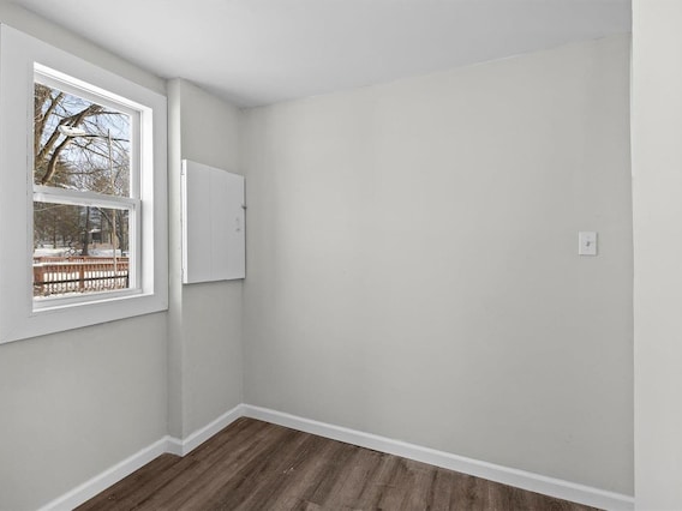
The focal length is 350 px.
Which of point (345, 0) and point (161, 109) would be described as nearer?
point (345, 0)

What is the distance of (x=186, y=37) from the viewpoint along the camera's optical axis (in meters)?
1.90

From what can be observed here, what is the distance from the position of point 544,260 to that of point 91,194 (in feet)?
8.40

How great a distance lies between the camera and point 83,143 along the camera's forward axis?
80.9 inches

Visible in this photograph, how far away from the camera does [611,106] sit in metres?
1.80

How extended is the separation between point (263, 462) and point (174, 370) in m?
0.84

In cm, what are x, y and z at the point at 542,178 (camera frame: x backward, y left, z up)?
(-194, -113, 43)

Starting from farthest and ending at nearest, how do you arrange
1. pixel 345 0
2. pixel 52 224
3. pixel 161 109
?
pixel 161 109 > pixel 52 224 > pixel 345 0

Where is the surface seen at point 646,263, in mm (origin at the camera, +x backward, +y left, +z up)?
(-502, -447, -11)

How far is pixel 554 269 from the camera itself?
1922 mm

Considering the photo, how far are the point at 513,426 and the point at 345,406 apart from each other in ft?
3.58

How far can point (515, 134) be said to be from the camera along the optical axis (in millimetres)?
2005

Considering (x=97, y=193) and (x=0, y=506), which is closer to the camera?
(x=0, y=506)

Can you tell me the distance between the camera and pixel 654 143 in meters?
0.42

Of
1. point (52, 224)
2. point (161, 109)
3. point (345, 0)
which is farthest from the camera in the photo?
point (161, 109)

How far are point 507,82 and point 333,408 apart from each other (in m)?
2.41

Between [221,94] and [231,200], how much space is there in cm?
77

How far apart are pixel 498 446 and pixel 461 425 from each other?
8.9 inches

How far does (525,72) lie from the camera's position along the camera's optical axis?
1981 millimetres

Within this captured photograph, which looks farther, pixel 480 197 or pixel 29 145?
pixel 480 197

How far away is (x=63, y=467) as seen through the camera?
1.86 metres

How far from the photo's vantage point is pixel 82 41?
1.93 meters

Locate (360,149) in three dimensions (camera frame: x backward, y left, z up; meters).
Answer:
(-2.44, -0.14, 0.73)
